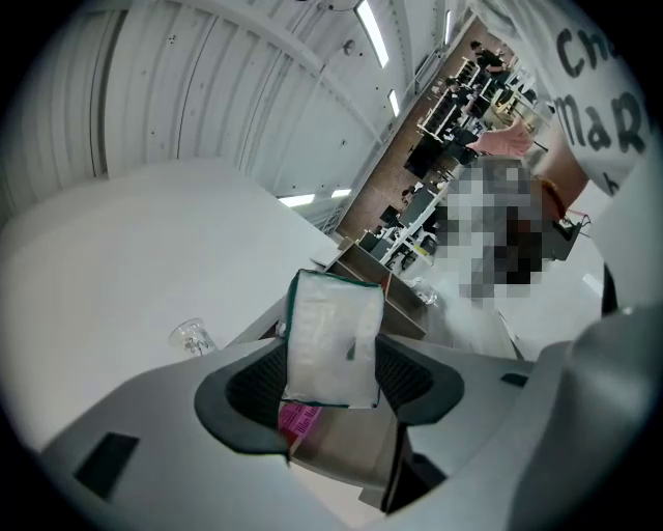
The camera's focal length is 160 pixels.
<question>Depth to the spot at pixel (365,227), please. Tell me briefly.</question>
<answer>The spot at pixel (365,227) lies at roughly 598.2cm from the camera.</answer>
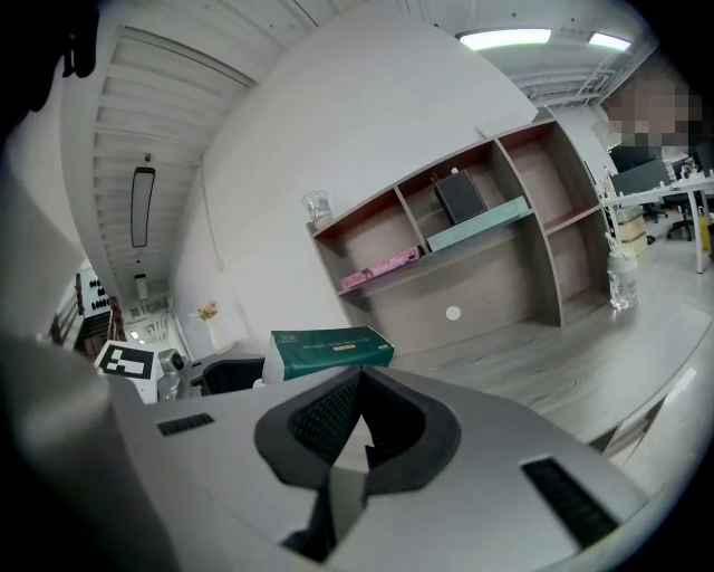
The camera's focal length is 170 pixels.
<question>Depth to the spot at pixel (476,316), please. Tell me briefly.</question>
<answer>The spot at pixel (476,316) lies at roughly 50.5cm from the camera.</answer>
